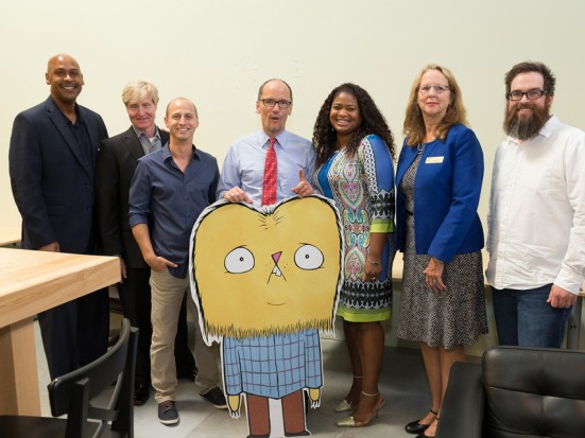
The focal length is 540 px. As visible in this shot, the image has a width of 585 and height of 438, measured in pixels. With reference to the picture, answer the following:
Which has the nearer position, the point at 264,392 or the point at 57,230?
the point at 264,392

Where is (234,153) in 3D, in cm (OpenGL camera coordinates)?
(-28, 32, -263)

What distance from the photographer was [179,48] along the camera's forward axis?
3.94m

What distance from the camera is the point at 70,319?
2.87 m

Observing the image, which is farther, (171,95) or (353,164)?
(171,95)

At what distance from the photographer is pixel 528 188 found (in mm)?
2074

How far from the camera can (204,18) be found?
12.6 feet

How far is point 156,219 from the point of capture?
2615 mm

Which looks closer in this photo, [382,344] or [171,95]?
[382,344]

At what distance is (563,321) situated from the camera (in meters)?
2.11

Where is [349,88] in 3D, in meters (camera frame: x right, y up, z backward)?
(0.26, 0.59, -2.46)

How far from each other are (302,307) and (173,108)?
3.59 ft

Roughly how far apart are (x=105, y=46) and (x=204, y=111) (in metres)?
0.96

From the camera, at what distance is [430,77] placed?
2233mm

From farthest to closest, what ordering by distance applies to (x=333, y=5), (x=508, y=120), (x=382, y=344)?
(x=333, y=5), (x=382, y=344), (x=508, y=120)

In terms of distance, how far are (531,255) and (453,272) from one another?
1.03 feet

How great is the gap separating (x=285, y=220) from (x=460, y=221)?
0.73 metres

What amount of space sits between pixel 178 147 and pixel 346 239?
914 millimetres

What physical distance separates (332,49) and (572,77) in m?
1.46

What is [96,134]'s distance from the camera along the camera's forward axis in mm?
2963

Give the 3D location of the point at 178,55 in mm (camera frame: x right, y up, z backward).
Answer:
(-826, 1189, -3949)

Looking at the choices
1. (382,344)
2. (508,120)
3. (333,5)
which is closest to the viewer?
(508,120)

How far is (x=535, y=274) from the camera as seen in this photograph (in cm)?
209
